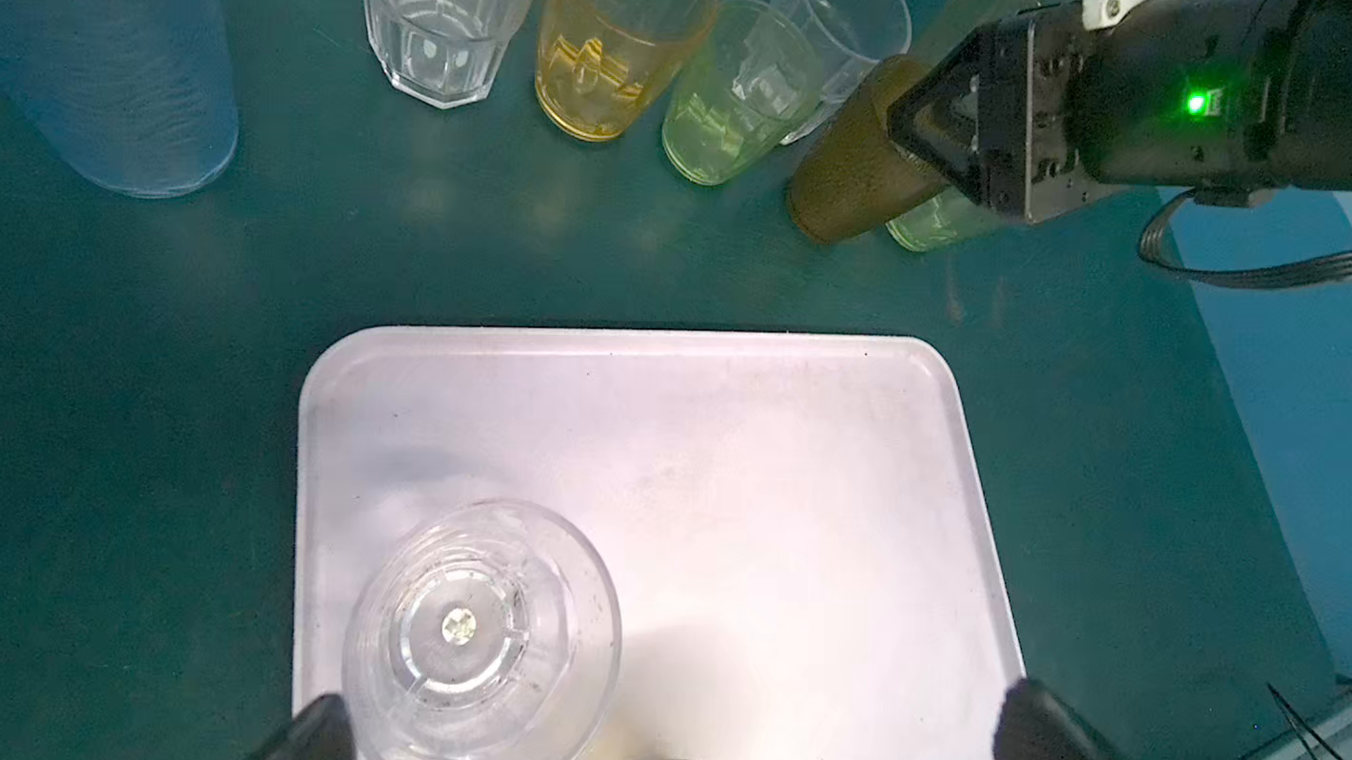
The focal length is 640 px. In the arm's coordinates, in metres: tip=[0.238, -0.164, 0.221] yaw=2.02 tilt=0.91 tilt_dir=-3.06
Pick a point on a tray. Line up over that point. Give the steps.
Tray: at (760, 510)
Spot straight below the gripper: (461, 643)
Error right in the picture ≈ 0.149 m
Error up in the picture ≈ 0.057 m
Picture right, in the arm's axes = (cos(yaw), sin(yaw)) = (cos(2.02), sin(2.02)) = (-0.434, 0.901)
Picture up, in the arm's axes = (-sin(yaw), cos(yaw)) = (-0.901, -0.434)
Move = error right · picture right + error up · picture up = 0.149 · (-0.434, 0.901) + 0.057 · (-0.901, -0.434) = (-0.116, 0.110) m
Target = tip + move = (0.238, -0.164) + (-0.116, 0.110) = (0.122, -0.054) m
Length of the move = √((-0.116)² + 0.110²) = 0.160 m
Lined up before the move (within 0.02 m)? 0.160 ≥ 0.02, so no
